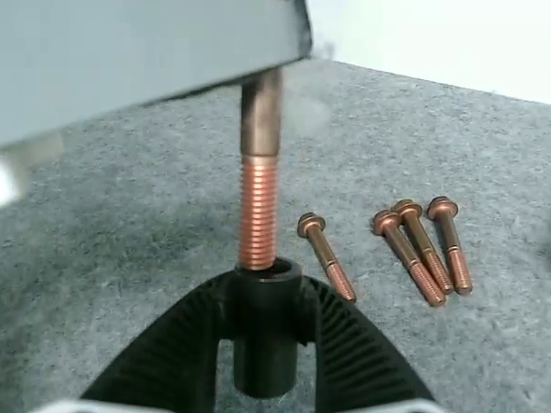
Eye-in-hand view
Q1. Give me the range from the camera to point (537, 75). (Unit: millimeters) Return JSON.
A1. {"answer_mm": 416}

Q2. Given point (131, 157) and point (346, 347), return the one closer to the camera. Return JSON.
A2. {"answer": "point (346, 347)"}

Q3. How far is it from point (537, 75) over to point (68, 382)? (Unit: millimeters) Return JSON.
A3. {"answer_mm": 474}

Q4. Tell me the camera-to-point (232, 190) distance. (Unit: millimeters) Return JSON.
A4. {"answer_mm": 347}

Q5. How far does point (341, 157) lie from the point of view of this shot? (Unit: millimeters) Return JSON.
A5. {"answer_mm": 374}

